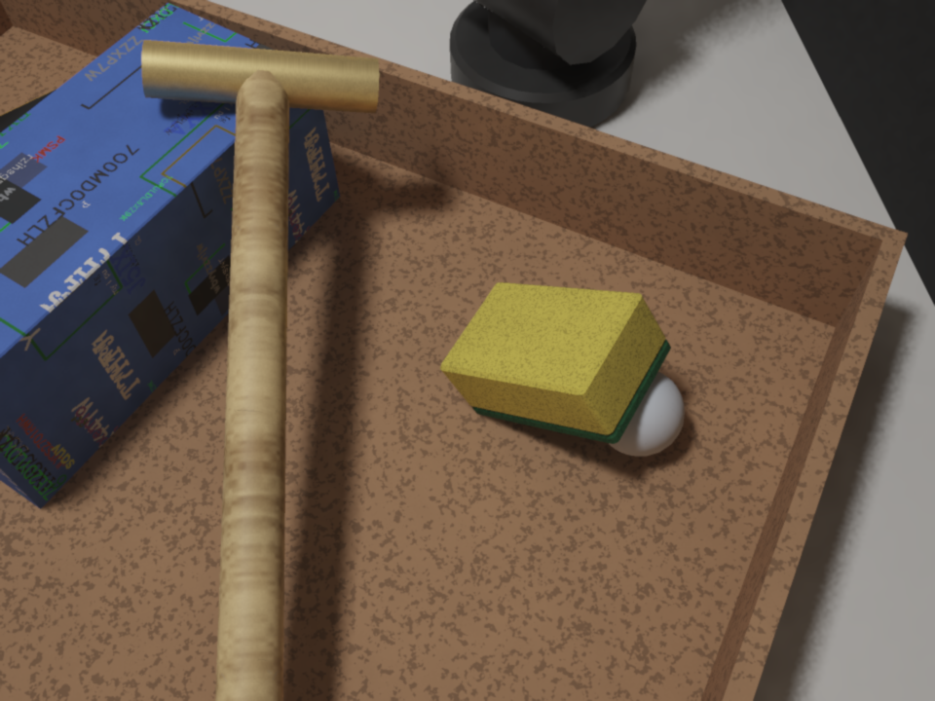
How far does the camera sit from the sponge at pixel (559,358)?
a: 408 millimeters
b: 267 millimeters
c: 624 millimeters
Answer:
a
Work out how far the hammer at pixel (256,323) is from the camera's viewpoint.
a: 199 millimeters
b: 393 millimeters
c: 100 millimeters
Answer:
b
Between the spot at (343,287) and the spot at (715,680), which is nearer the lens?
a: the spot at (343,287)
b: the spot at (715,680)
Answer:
b
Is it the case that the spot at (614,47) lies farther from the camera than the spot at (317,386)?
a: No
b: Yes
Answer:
b
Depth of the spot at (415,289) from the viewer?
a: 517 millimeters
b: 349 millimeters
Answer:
a
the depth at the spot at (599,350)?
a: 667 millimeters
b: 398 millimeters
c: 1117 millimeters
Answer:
b
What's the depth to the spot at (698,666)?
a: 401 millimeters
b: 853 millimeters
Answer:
a
